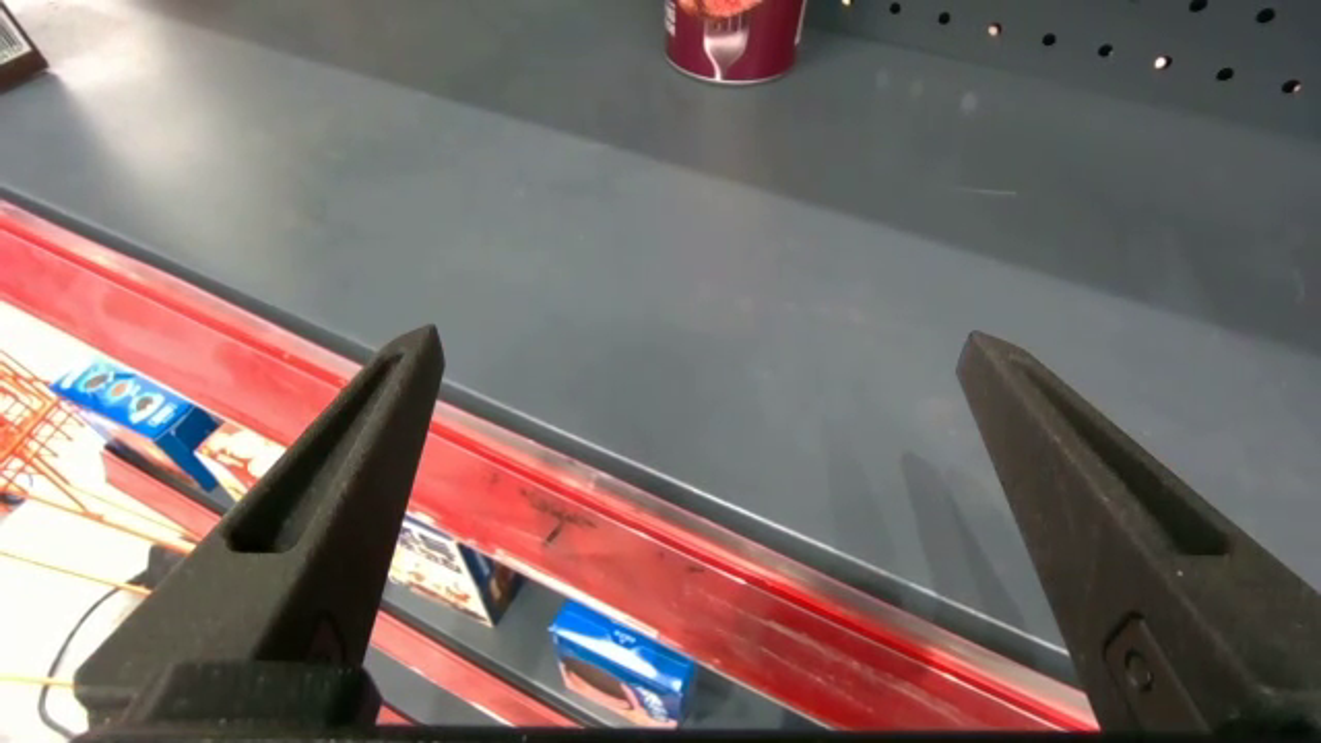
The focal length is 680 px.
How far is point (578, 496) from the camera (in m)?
0.303
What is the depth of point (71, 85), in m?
0.541
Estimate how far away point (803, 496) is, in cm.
29.4
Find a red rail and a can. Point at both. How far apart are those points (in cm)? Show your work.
Red rail: at (874, 671), depth ≈ 27.5 cm
Can: at (731, 38), depth ≈ 53.2 cm
Difference in the image plane ≈ 38.8 cm
Depth difference = 53.2 − 27.5 = 25.7 cm
Distance = √(difference in the image plane² + depth difference²) = √(38.8² + 25.7²) = 46.5 cm
